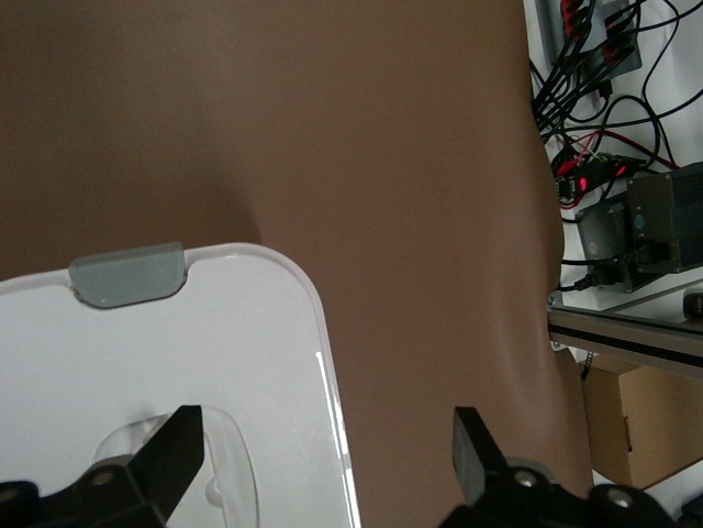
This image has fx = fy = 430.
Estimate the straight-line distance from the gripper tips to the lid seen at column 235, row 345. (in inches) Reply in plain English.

Measured at the fingertips, my distance to the lid seen at column 235, row 345 is 5.6 inches.

